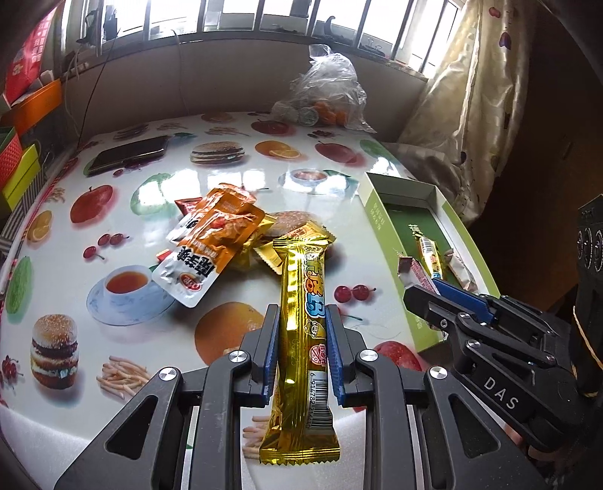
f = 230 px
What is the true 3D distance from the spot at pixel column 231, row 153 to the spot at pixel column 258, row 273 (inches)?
9.4 in
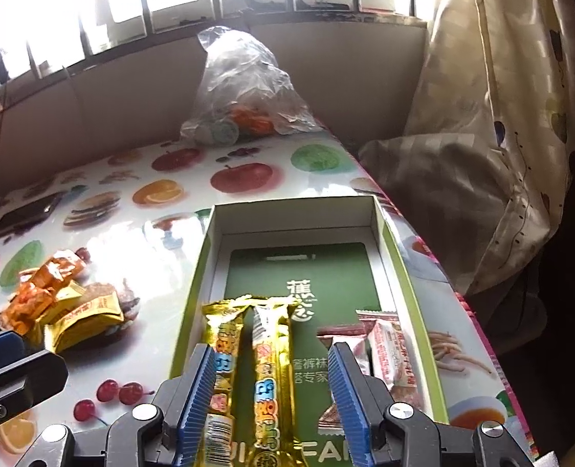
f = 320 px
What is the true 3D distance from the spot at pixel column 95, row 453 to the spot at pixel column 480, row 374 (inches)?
8.5 in
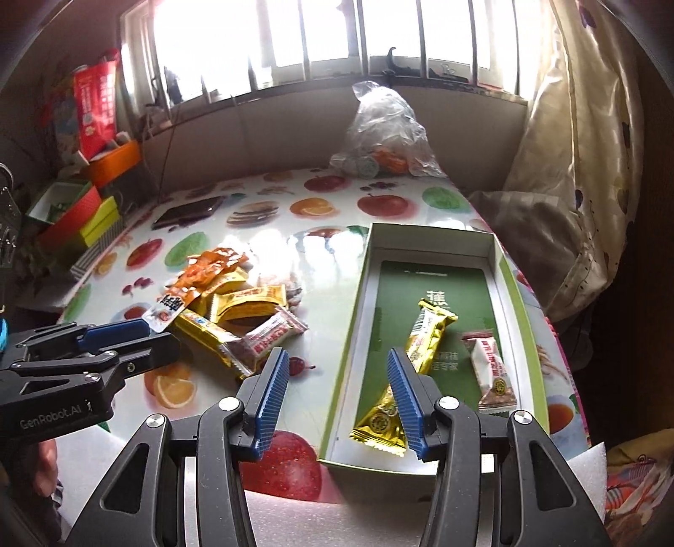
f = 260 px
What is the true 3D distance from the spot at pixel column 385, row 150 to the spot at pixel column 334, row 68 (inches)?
11.4 in
